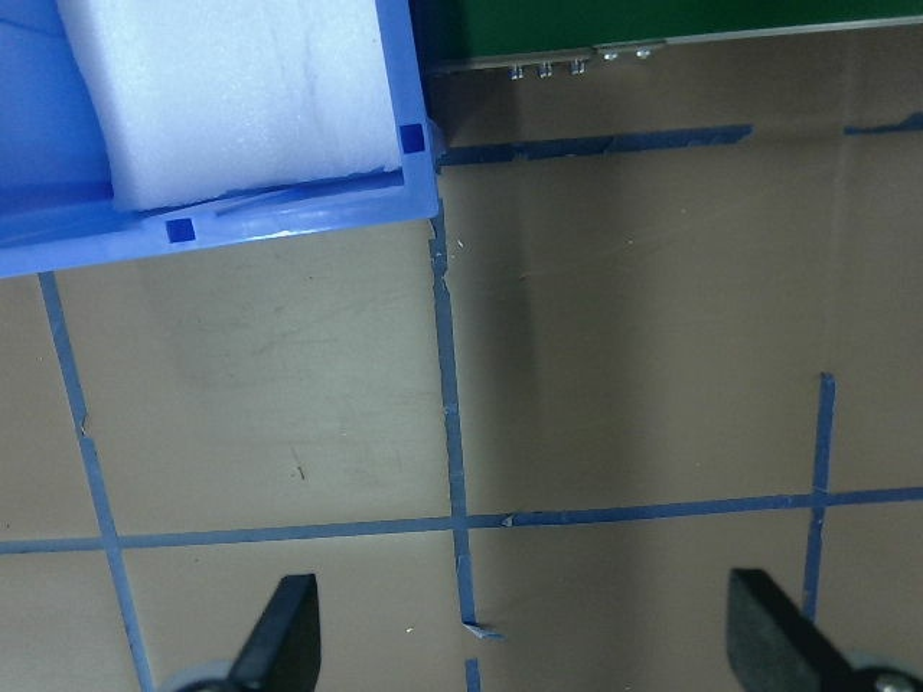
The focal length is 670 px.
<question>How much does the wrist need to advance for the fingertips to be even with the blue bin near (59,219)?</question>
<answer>Estimated 17.4 cm.</answer>
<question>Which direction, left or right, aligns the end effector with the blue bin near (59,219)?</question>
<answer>It's left for the blue bin near (59,219).</answer>
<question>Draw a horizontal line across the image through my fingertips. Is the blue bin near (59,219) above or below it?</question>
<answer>In the image, the blue bin near (59,219) is above the fingertips.</answer>
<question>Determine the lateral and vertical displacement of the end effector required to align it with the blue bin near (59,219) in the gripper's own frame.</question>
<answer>Move the gripper 21.0 cm to the left and 10.1 cm up.</answer>
